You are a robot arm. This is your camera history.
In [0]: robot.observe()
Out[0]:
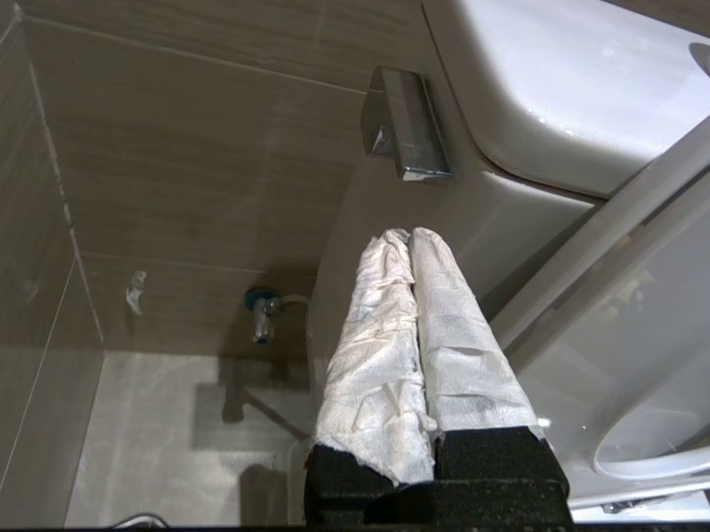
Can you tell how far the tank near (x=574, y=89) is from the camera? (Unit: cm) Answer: 21.4 cm
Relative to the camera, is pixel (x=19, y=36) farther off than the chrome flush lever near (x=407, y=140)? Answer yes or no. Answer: yes
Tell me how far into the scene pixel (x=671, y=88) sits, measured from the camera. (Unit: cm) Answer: 25.8 cm
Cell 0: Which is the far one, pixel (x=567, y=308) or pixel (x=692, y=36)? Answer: pixel (x=692, y=36)
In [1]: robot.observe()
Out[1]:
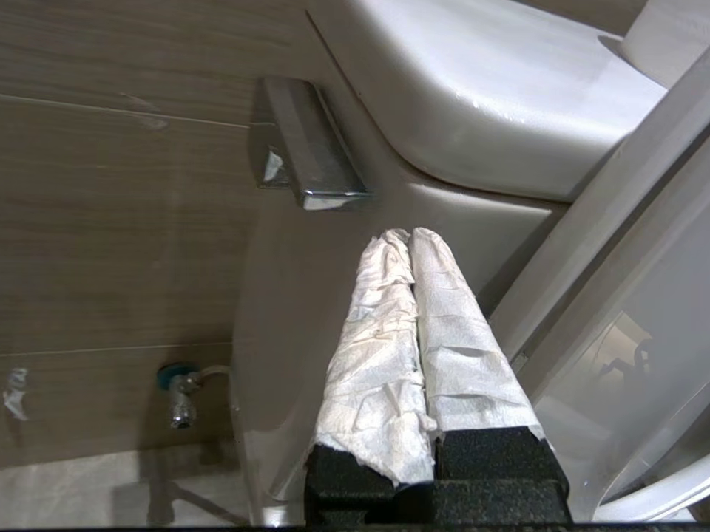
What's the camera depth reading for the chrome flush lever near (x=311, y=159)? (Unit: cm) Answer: 17.8 cm
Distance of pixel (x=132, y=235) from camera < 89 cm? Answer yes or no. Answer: yes
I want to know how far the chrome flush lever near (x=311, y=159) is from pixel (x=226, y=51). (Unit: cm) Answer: 22.8 cm
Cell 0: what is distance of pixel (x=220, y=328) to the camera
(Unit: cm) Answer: 78.9 cm
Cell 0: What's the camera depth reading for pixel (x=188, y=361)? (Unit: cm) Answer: 87.4 cm
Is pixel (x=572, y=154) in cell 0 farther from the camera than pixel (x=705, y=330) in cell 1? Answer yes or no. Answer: yes
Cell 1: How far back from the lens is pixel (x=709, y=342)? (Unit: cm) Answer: 17.1 cm
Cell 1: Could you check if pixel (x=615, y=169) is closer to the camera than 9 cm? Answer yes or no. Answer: no
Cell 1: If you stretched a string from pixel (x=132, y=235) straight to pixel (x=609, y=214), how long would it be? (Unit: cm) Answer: 41.4 cm
